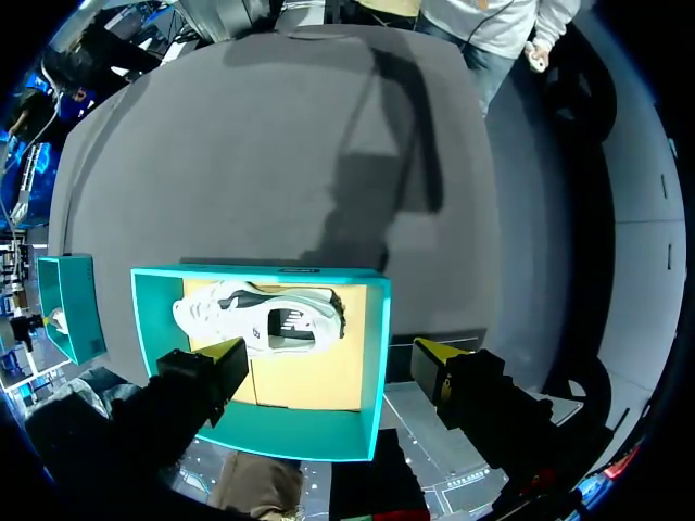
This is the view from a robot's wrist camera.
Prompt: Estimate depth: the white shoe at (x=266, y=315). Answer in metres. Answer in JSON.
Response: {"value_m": 0.280}

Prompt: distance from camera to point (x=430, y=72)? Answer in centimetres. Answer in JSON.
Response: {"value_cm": 36.6}

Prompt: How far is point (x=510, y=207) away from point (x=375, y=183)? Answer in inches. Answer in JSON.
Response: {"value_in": 12.2}

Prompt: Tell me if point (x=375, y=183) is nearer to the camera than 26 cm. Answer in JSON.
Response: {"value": false}

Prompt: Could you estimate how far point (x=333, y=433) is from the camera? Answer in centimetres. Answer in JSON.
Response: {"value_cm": 32.1}

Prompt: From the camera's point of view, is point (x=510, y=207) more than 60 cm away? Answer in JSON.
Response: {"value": false}

